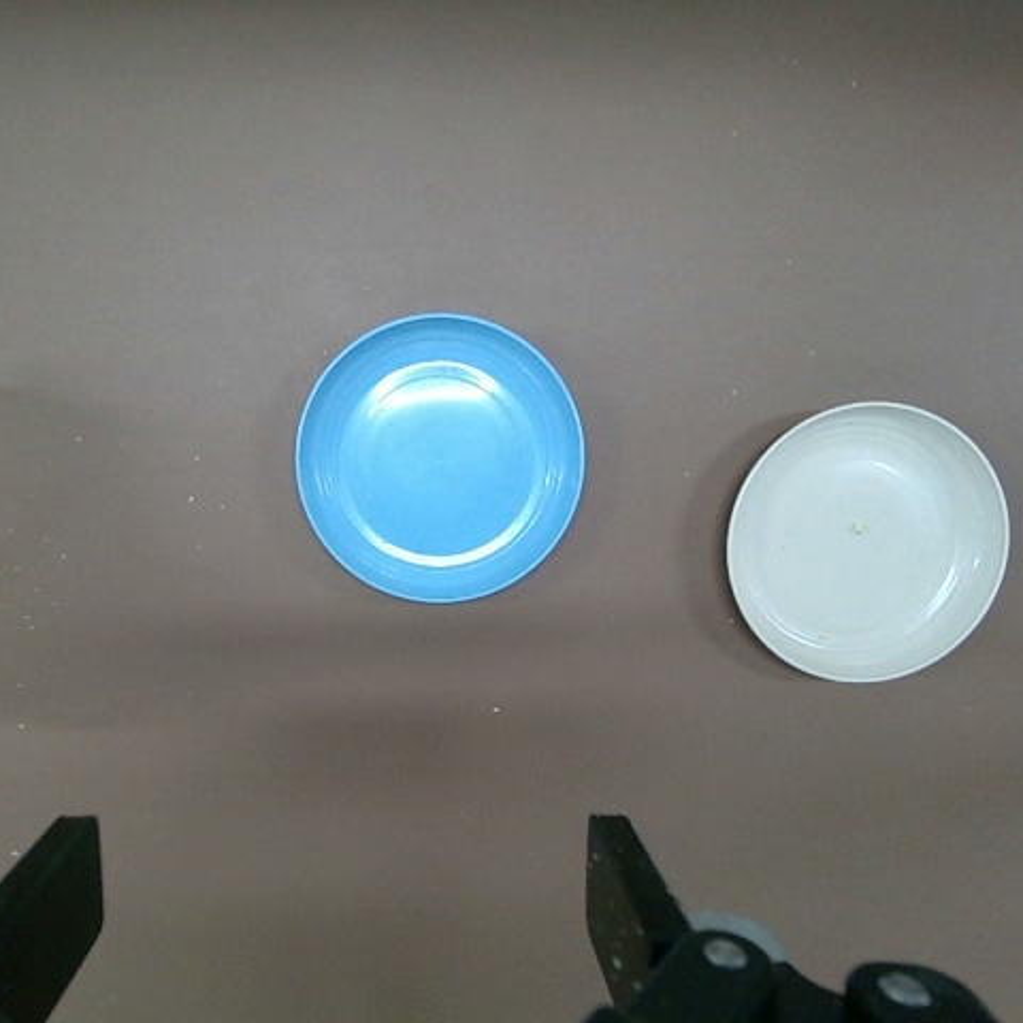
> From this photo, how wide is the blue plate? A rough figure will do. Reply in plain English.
Looks like 198mm.
